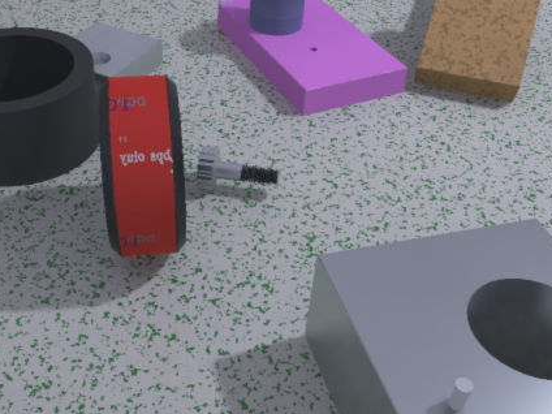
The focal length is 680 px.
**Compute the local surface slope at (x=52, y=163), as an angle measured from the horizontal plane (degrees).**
90 degrees.

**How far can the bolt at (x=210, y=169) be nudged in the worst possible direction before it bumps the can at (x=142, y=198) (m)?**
0.01 m.

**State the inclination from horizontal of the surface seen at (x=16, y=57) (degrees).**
90 degrees.

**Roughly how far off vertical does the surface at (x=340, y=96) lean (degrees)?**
0 degrees.

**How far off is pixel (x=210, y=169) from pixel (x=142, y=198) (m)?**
0.08 m.

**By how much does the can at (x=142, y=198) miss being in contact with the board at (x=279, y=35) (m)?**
0.11 m.

